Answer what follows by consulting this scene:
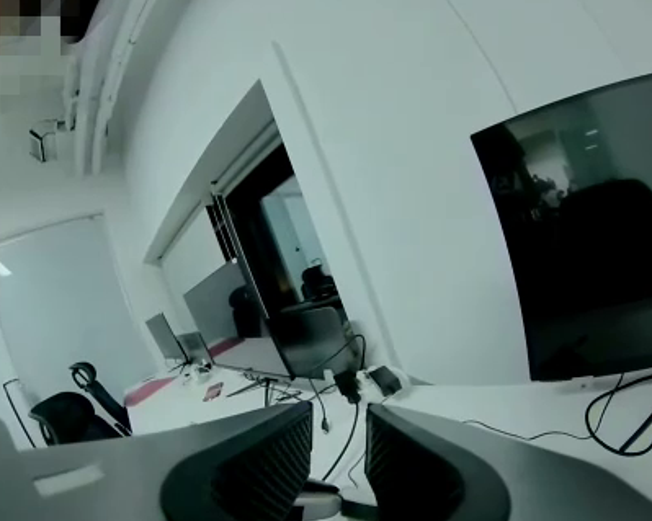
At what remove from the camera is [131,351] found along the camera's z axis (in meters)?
1.905

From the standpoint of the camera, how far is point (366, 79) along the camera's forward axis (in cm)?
56.3

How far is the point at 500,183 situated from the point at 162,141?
69.17 inches

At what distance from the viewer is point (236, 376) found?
1103mm

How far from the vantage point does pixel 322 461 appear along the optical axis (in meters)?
0.413

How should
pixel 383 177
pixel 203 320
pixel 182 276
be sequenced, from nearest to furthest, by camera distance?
pixel 383 177 → pixel 203 320 → pixel 182 276

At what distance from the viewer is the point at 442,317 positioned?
56.8cm

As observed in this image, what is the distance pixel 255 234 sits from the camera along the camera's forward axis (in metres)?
1.319

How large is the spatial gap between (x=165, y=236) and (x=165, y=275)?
0.614m

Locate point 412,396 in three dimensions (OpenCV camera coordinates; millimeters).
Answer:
(208, 325, 517)

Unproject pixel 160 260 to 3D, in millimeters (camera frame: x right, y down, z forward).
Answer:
(-1635, -33, 2228)

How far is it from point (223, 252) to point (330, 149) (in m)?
1.027

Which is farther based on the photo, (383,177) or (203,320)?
(203,320)

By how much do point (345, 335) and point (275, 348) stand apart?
19.5 centimetres

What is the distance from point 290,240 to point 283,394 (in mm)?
688

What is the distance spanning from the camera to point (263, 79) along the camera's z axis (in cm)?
73.3

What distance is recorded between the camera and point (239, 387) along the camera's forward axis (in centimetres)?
95.5

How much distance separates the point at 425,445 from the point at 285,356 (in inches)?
24.61

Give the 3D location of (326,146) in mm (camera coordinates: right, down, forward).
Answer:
(-2, -322, 674)

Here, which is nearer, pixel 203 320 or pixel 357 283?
pixel 357 283

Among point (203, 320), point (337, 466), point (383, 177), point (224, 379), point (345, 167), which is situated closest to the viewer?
point (337, 466)

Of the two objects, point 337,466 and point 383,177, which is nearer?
point 337,466

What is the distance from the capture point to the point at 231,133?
983mm
